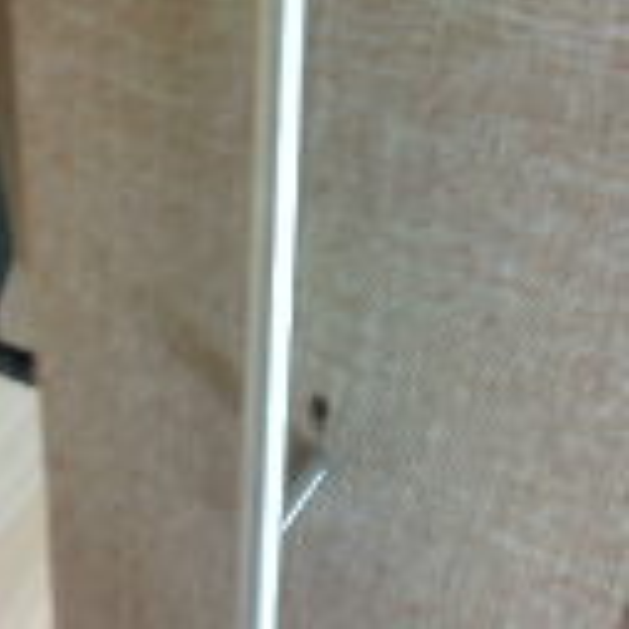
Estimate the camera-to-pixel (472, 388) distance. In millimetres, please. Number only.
160
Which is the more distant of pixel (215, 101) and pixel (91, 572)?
pixel (91, 572)
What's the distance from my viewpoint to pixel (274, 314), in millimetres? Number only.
140
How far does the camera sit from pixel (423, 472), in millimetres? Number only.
171
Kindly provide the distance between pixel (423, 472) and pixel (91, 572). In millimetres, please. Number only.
130
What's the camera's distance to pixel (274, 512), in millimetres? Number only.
153
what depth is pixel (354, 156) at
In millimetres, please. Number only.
155
